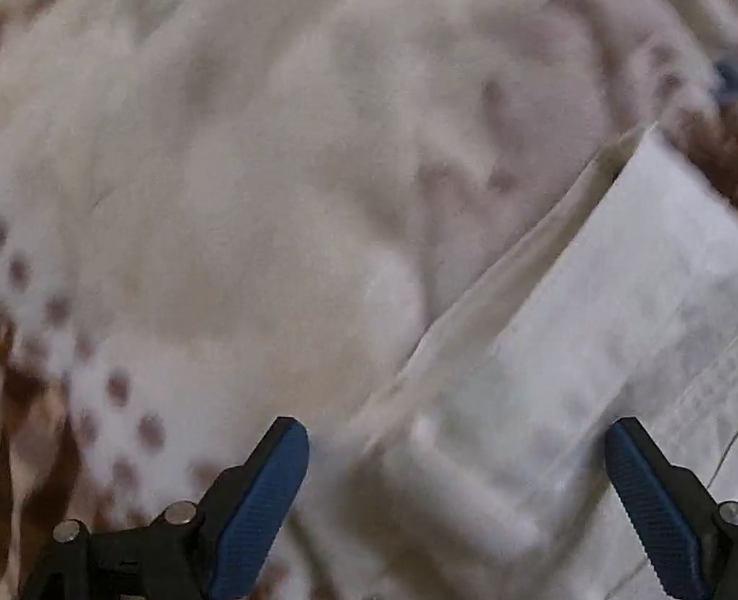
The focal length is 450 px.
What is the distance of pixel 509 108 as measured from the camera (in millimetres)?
140

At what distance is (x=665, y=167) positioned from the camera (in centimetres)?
11.5

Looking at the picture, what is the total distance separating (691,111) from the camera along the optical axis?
0.143 meters

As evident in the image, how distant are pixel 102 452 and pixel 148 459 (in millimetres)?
20

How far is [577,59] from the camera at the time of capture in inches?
5.51

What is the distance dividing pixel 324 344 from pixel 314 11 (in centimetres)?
11.3

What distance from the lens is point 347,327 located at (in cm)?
13.5

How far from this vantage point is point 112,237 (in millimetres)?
134

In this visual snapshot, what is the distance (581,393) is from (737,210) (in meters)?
0.133

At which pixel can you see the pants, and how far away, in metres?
[654,359], 0.107 metres

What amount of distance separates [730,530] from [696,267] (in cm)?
8.5

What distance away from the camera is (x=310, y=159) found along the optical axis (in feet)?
0.443

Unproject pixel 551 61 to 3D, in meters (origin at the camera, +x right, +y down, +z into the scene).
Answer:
(0.065, -0.092, 0.140)

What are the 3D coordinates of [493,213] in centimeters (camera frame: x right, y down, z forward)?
(4.0, -2.8, 13.6)

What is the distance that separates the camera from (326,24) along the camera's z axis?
0.430 ft

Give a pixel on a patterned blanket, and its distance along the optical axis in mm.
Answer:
(111, 113), 130 mm
